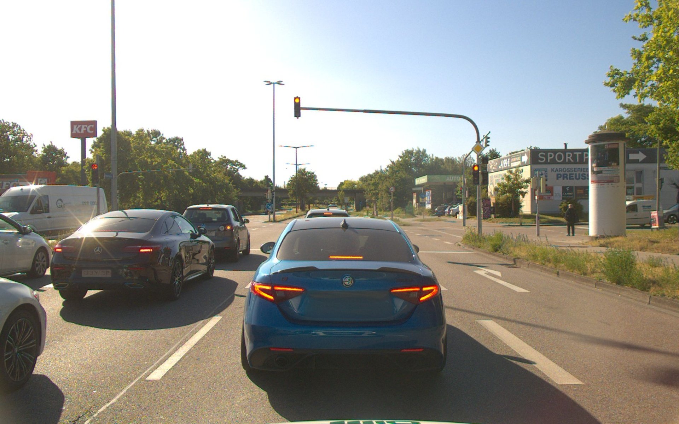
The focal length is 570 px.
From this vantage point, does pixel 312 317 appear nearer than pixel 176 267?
Yes

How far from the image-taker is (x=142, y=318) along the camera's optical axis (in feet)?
26.1

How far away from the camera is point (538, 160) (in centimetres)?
5524

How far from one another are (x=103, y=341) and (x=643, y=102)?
13.8 metres

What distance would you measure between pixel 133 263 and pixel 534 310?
243 inches

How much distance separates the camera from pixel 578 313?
875 cm

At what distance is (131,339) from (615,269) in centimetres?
925

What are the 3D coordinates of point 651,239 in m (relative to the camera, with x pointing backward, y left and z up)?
(-18.89, -10.14, -0.98)

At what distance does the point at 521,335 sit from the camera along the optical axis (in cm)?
711

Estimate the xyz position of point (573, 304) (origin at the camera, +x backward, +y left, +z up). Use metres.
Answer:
(-9.60, -3.83, -1.53)

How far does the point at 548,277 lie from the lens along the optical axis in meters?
13.4

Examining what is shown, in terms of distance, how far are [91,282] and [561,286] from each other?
9.02 m

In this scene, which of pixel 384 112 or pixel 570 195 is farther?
pixel 570 195

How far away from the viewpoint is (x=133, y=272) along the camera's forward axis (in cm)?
846

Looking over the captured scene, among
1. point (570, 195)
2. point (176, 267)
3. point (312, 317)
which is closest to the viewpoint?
point (312, 317)

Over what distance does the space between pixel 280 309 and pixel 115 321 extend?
415 cm

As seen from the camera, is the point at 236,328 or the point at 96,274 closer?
the point at 236,328

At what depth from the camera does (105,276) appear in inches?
334

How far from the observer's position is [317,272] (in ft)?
15.0

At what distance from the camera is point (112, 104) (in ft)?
83.7

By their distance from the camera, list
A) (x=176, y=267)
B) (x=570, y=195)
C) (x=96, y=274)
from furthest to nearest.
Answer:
(x=570, y=195)
(x=176, y=267)
(x=96, y=274)

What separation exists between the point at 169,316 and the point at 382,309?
455cm

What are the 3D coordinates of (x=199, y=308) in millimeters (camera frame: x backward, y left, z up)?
(-8649, 2204, -1441)
